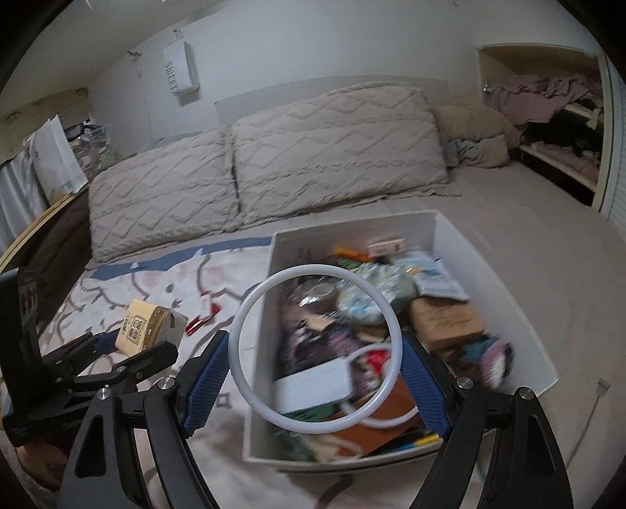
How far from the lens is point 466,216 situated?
0.518m

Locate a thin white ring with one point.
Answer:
[240, 352]

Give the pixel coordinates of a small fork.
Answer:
[600,392]

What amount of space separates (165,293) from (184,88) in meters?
0.960

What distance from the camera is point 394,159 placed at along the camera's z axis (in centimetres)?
62.6

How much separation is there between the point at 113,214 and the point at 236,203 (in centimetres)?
48.8

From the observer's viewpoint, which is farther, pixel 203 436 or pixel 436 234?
pixel 436 234

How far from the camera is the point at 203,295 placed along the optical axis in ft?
1.395

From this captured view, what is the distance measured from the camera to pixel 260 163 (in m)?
0.670

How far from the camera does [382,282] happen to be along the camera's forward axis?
27.6cm

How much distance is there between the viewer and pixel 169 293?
18.11 inches

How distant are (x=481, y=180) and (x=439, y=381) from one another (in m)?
0.872

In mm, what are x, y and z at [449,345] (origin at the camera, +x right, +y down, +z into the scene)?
(135, 76, 208)

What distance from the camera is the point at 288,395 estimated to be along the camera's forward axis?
20.0 centimetres

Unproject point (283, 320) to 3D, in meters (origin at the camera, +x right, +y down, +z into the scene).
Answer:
(-0.040, 0.064, 0.295)

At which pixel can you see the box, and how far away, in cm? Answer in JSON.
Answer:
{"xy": [442, 235], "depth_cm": 33.6}

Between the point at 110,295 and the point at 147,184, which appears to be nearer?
the point at 110,295

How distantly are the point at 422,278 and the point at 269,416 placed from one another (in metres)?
0.237

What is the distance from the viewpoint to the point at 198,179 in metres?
0.663

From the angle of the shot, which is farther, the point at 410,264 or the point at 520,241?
the point at 520,241
